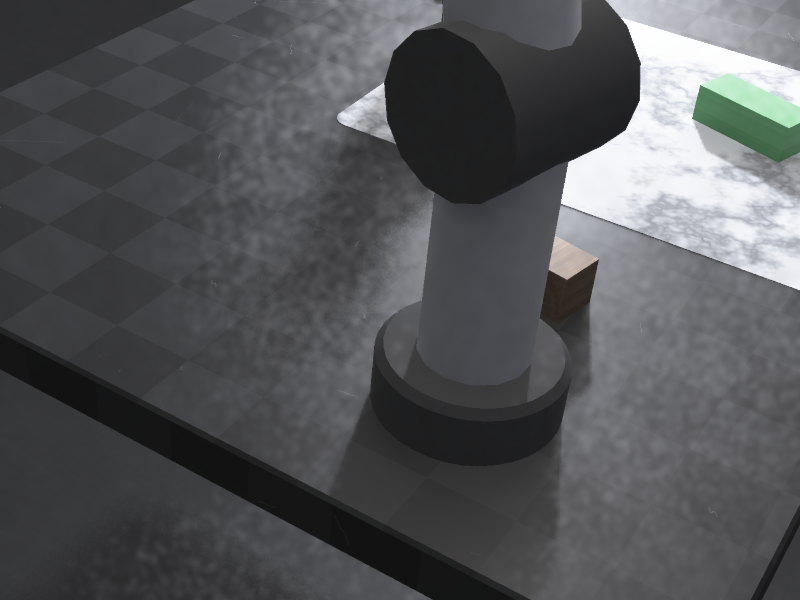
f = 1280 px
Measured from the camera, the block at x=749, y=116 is 846 millimeters away.
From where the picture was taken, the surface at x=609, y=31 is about 508 millimeters away.
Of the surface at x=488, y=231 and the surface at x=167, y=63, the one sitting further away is the surface at x=167, y=63.
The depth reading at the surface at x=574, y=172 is 809 millimeters.
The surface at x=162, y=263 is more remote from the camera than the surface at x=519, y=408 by 124 millimeters.
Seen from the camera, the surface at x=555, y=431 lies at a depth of 599 millimeters.
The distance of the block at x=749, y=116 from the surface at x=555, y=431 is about 346 millimeters.
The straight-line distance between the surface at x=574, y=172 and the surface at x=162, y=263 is 273 millimeters.
